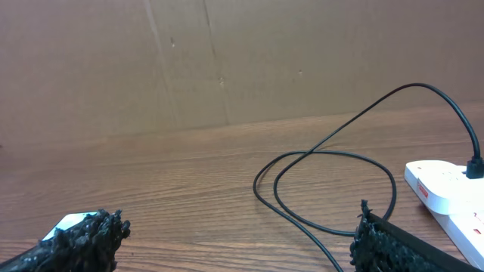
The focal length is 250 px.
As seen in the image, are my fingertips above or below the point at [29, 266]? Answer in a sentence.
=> In the image, the fingertips are above the point at [29, 266].
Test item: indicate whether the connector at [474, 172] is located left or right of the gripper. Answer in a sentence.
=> To bring the tool in line with the connector at [474, 172], nudge it right.
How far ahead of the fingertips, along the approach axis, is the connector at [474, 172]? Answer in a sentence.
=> The fingertips would draw level with the connector at [474, 172] after a forward move of 14.6 cm.
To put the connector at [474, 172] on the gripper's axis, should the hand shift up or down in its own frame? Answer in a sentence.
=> For pointing at the connector at [474, 172], the required vertical shift in the tool frame is down.
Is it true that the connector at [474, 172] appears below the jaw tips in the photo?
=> No.
